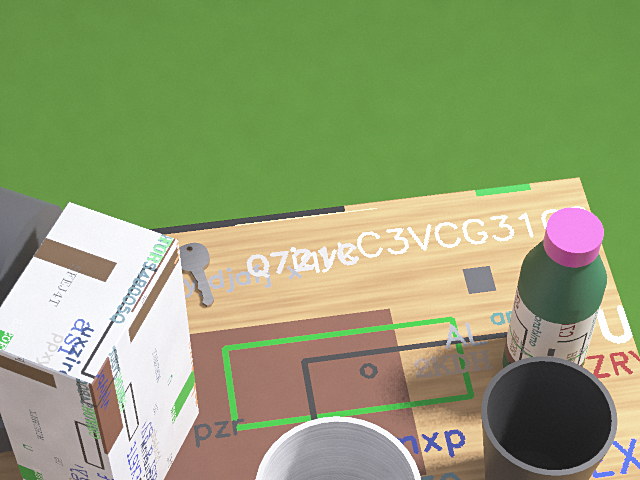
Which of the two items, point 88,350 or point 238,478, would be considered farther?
point 238,478

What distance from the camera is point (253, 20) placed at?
217.4 cm

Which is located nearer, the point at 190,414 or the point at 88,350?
the point at 88,350

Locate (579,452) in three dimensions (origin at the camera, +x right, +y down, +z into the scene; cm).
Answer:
(14.3, 11.7, 80.9)

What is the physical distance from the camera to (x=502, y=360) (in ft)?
2.889

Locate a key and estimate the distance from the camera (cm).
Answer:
(197, 268), 91.4 cm

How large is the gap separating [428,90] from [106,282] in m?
1.435

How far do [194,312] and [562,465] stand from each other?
0.240 metres

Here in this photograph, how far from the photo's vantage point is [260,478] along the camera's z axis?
2.434 ft

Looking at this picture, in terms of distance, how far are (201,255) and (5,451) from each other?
174mm

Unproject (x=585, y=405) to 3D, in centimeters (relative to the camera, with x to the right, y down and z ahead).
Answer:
(14.3, 8.9, 78.9)

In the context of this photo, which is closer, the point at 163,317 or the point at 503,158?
the point at 163,317

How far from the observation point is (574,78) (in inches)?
83.08

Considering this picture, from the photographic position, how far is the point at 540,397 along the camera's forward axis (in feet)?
2.638

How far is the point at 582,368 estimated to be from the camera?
2.555ft

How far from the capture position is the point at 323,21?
2.174 meters

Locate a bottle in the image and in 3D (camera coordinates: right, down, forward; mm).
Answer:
(559,291), at (128, 28, 784)

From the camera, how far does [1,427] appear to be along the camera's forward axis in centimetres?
81.6

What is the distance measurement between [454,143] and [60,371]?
1.411 metres
